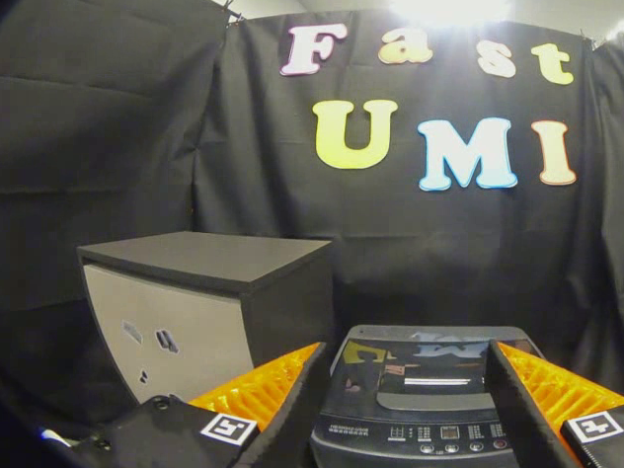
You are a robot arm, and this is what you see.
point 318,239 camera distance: 118.3 centimeters
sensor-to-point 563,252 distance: 94.3 centimeters
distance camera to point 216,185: 121.1 centimeters
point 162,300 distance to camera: 36.6 centimeters
